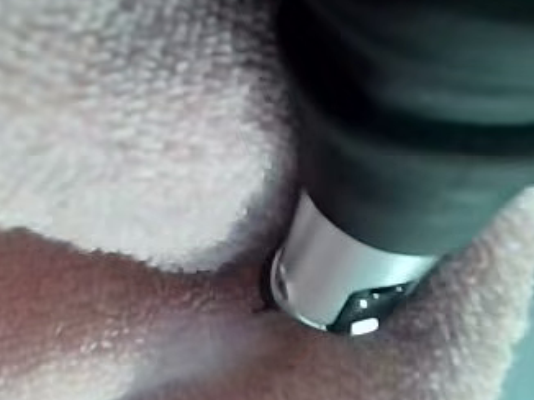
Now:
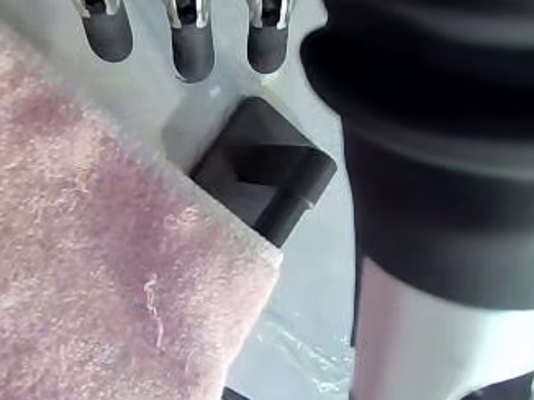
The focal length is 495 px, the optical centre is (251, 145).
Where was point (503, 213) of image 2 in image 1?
on the gripper
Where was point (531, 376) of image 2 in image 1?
on the gripper
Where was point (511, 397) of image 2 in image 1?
on the gripper
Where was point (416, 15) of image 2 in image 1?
on the gripper
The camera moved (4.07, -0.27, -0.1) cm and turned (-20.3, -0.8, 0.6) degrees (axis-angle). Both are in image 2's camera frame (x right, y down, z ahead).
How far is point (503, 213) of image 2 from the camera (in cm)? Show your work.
In image 1: it moves with the camera, so can't triangulate
Estimated depth ≈ 5.2 cm
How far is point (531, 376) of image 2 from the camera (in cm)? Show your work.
In image 1: it moves with the camera, so can't triangulate
Estimated depth ≈ 6.6 cm
